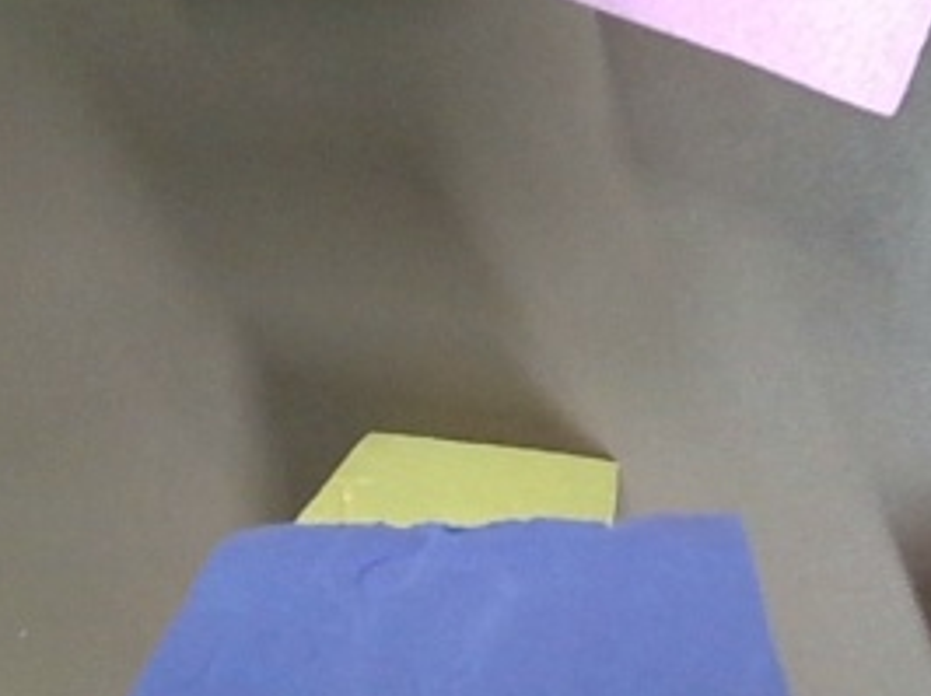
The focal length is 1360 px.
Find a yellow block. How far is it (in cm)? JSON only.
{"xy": [400, 480], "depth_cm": 28.3}
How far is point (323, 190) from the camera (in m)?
0.296
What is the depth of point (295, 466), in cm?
31.4
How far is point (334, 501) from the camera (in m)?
0.269
